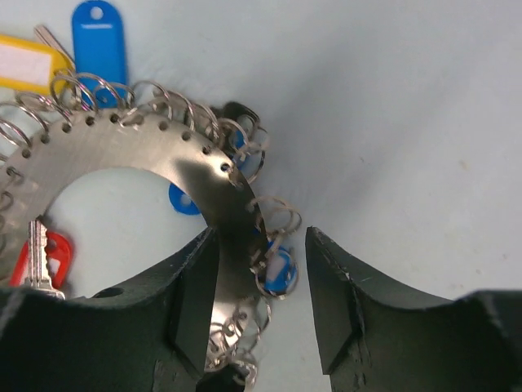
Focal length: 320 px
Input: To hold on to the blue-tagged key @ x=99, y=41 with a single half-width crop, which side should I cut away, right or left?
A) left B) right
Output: B
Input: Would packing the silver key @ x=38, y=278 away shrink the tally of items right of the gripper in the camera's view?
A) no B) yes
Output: A
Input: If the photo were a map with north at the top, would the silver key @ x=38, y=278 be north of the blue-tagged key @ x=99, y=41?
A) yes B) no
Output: B
